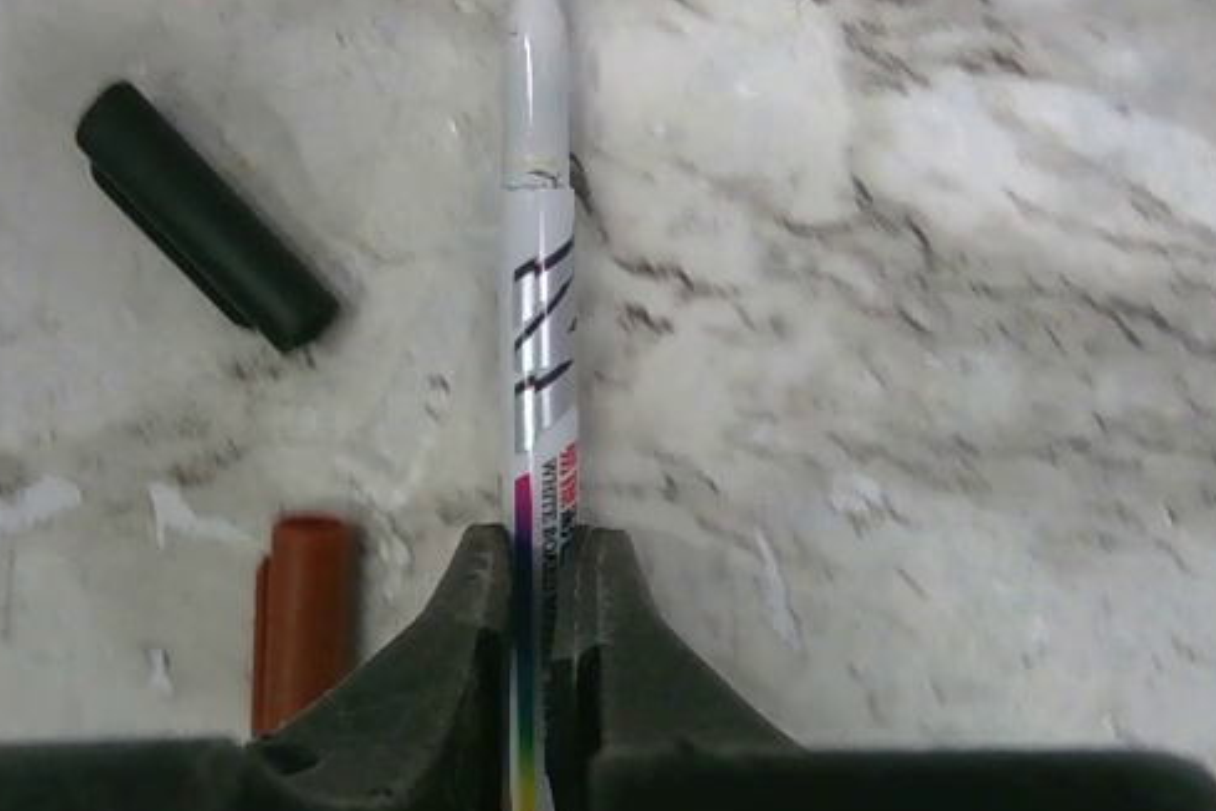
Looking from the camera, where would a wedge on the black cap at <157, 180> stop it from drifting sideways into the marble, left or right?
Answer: Right
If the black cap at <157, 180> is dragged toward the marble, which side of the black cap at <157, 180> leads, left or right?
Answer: Right
